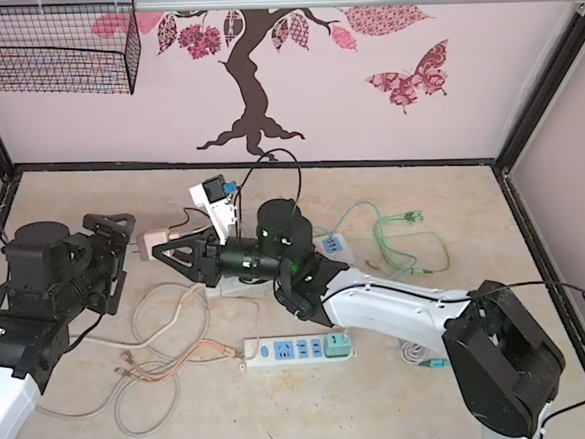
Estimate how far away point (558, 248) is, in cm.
112.5
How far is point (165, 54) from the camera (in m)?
1.064
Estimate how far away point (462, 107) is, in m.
1.186
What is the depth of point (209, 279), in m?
0.717
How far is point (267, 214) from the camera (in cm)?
67.6
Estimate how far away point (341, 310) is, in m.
0.643
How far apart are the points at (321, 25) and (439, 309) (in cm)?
67.3
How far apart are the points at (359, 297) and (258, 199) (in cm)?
57.3
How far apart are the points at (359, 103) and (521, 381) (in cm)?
78.7
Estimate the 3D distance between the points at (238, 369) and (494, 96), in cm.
82.3
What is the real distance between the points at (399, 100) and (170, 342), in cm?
72.5
